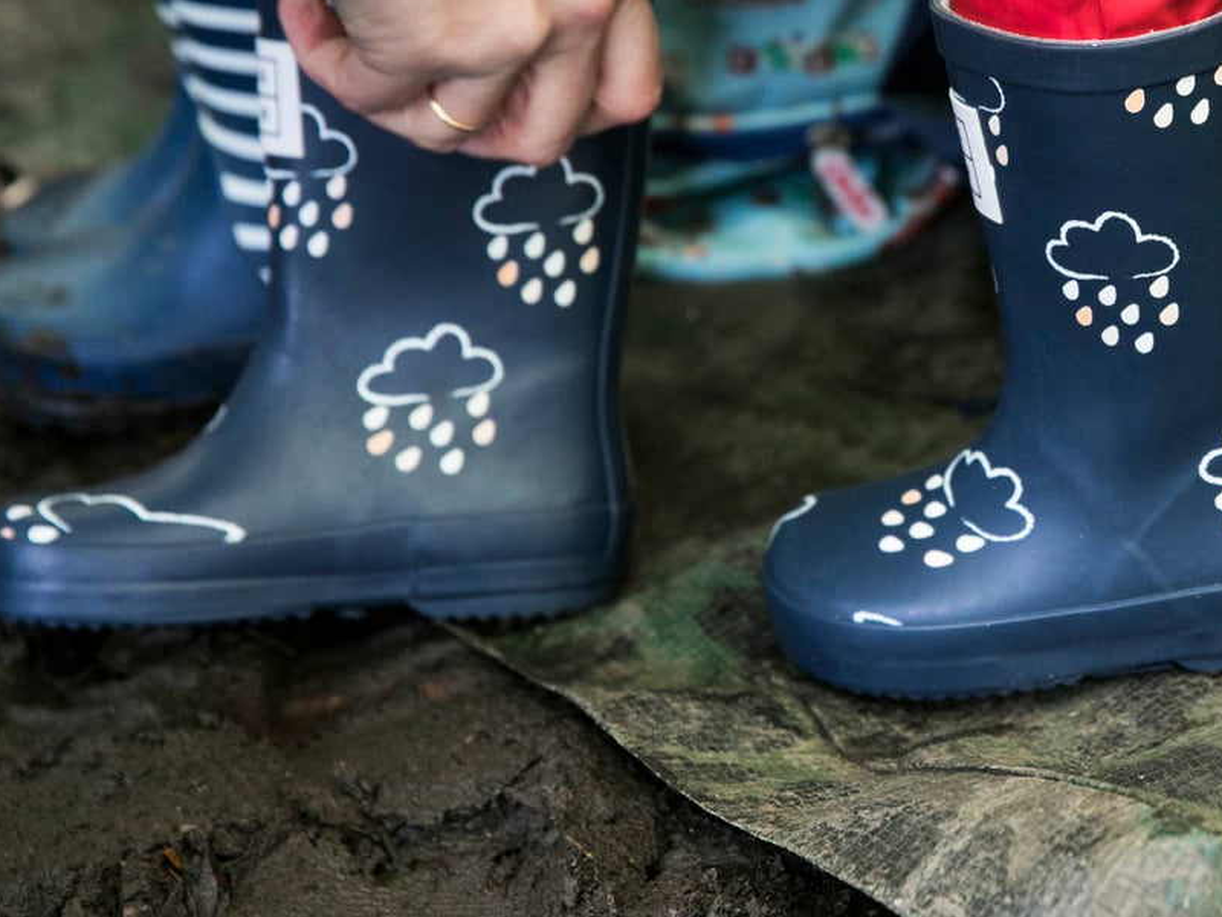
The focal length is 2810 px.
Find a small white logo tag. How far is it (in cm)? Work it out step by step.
Location: (978, 159)
Opposite edges: (950, 90), (995, 220)
Size in pixels = √((995 − 950)² + (220 − 90)²) = 138 px
Real size ≈ 3.6 cm
Distance = focal length × real size ÷ size in pixels = 2810 × 3.6 ÷ 138 = 73.3 cm
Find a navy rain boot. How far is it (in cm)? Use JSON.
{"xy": [1134, 378], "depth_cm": 73.6}
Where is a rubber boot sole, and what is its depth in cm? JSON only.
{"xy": [333, 583], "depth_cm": 81.7}
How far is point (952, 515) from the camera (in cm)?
76.7
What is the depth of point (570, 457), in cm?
82.5
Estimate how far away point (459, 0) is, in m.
0.68
